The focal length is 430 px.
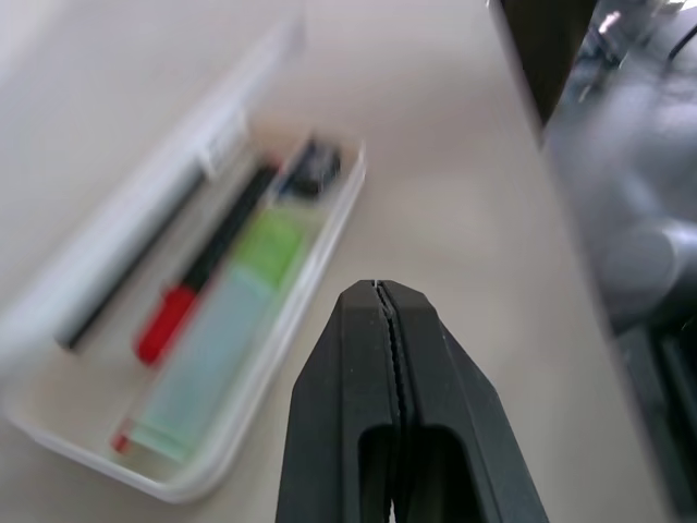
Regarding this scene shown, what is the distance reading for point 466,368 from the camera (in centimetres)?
6.7

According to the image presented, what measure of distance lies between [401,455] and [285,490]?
1.7 centimetres

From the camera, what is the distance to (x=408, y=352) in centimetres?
6.7

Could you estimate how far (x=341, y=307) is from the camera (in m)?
0.080

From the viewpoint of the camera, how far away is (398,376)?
0.066 metres

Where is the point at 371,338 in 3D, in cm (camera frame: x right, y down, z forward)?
(0.4, 1.2, 7.0)

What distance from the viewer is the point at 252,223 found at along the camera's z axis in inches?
8.17

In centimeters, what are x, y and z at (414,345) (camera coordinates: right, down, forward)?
(1.0, 1.3, 6.8)

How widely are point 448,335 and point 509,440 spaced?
19 millimetres

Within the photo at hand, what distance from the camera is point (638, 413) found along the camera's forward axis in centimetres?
17.7

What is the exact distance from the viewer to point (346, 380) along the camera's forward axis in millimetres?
63

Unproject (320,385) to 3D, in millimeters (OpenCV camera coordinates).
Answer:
(-4, 18, 65)

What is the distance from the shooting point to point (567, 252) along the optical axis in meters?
0.238

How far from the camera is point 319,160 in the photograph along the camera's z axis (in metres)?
0.233
